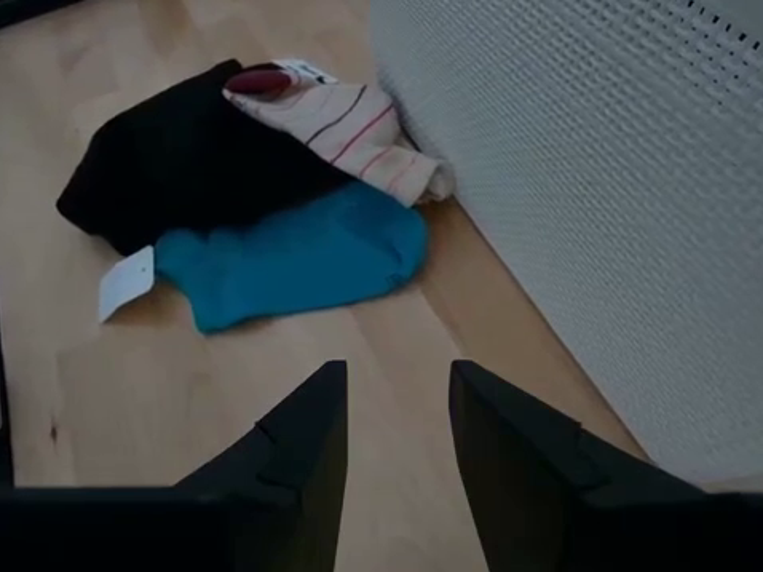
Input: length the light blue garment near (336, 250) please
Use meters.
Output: 0.157 meters
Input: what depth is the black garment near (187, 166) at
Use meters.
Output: 0.328 meters
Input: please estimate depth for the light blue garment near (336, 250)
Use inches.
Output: 12.7 inches
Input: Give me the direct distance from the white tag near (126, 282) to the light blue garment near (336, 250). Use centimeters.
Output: 13.5 centimeters
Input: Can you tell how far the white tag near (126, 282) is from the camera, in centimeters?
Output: 32.8 centimeters
